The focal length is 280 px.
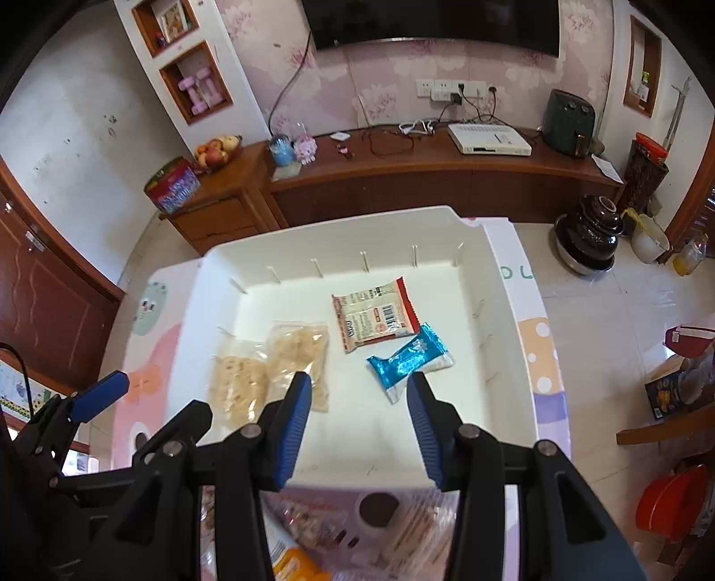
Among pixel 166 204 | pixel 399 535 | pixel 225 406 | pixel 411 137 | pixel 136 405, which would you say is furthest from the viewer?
pixel 411 137

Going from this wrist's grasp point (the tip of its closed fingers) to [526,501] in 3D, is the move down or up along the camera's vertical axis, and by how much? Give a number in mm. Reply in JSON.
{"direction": "down", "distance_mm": 19}

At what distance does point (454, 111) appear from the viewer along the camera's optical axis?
3.299 ft

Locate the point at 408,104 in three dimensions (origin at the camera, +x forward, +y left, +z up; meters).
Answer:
(1.009, -0.233, 0.957)

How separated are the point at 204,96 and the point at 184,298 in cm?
120.6

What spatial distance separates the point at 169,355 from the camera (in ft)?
1.128

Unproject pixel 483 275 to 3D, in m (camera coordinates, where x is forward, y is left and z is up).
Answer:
(0.245, -0.121, 0.031)

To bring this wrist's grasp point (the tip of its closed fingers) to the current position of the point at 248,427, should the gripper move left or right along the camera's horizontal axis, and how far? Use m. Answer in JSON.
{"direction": "left", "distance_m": 0.036}

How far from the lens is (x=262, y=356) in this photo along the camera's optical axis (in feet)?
0.927

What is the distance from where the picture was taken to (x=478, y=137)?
89.8cm

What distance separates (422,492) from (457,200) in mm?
1144

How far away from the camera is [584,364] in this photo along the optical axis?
2.573 feet

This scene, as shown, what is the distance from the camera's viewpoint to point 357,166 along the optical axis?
968mm

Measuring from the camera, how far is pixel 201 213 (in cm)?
98.5

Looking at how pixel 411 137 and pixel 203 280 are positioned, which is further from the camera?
pixel 411 137

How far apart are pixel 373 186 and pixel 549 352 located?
3.174 ft

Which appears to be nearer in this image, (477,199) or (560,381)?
(560,381)

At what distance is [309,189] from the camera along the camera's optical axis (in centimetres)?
105.7

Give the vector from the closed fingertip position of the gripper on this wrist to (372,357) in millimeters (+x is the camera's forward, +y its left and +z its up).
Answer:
(135, -12, -12)

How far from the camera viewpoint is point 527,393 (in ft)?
0.523

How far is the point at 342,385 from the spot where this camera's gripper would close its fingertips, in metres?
0.154

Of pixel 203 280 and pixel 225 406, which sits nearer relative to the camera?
pixel 225 406

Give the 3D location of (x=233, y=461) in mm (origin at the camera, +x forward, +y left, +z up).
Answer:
(61, 34, -42)

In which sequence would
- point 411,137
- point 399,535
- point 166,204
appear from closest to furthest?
point 399,535
point 166,204
point 411,137

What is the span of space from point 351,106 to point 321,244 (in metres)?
1.148

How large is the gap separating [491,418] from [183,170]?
1.259 meters

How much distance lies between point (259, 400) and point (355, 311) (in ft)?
0.462
